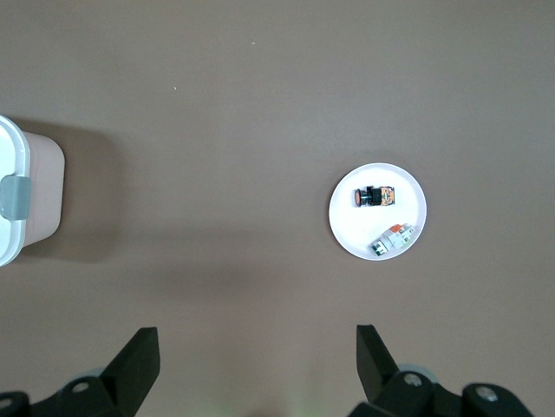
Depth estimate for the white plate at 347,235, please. About 65.1 centimeters
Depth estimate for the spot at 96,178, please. About 64.0 centimeters
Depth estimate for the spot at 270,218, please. About 65.1 centimeters
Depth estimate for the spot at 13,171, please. About 48.4 centimeters
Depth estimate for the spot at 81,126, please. About 62.9 centimeters
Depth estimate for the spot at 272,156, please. About 63.8 centimeters
